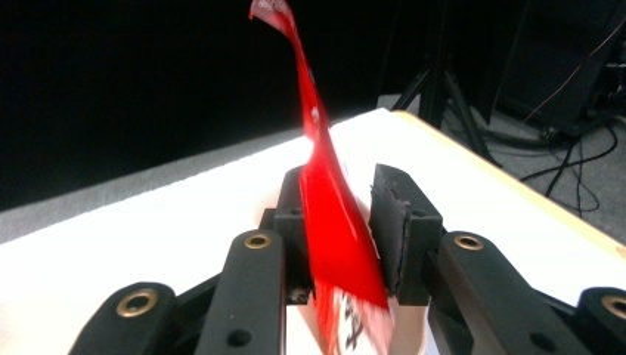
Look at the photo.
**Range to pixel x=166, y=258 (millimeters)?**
307 millimeters

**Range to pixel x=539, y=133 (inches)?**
53.0 inches

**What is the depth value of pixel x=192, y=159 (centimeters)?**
152.1 centimeters

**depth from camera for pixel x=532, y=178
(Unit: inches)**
46.9 inches

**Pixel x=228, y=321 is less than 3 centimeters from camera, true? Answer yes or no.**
no

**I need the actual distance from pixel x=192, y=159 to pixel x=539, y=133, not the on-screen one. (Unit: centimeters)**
154.1 centimeters

